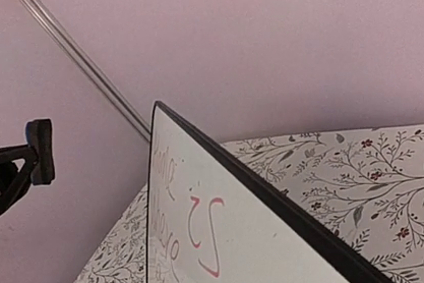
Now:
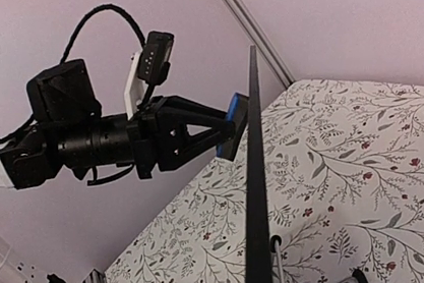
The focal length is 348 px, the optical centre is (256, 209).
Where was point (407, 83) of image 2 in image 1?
[264, 137]
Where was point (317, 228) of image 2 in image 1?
out of view
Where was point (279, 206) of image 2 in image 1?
[155, 278]
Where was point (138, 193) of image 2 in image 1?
out of view
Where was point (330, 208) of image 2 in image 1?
hidden
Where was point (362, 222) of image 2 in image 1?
hidden
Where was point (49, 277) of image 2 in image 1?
out of view
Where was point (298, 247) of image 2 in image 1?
out of view
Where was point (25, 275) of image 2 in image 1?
out of view
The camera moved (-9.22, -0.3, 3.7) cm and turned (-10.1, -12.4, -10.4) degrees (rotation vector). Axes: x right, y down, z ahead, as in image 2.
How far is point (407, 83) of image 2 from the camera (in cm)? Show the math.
In image 1: (264, 137)
Lens distortion: too large to triangulate
Depth by eye ~ 60.6 cm
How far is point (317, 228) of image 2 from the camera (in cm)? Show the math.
In image 1: out of view, so can't triangulate
Depth by eye ~ 48.3 cm
